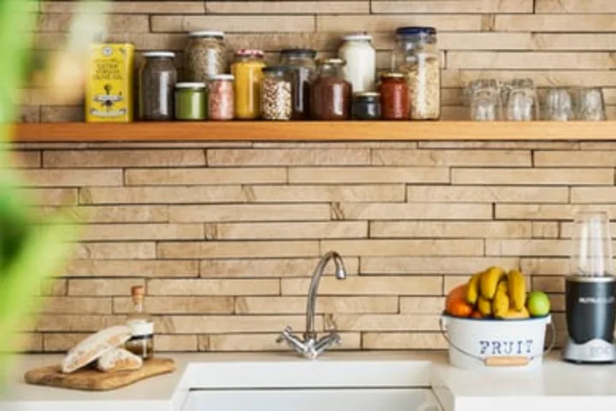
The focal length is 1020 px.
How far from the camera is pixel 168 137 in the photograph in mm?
2506

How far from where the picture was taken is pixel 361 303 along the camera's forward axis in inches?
108

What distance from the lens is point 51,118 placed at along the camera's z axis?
9.00ft

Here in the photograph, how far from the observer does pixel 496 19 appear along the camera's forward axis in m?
2.72

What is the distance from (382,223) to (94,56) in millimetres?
867

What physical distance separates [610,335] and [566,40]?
2.57 feet

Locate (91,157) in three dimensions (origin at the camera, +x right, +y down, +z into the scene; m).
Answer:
(-0.58, -0.13, 2.73)

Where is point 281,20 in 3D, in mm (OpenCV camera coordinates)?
(-70, -494, 2732)

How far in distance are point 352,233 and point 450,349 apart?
42 cm

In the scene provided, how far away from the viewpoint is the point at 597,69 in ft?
8.93

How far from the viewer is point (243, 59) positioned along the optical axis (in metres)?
2.61

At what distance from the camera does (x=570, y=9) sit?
8.94 ft

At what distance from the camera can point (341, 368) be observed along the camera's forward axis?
2.61m

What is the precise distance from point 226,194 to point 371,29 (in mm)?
587

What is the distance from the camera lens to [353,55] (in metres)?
2.62

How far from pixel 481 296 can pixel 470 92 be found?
0.53m

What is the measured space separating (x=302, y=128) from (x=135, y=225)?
0.57 meters

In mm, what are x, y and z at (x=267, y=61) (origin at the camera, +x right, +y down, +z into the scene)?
(-108, -383, 2723)
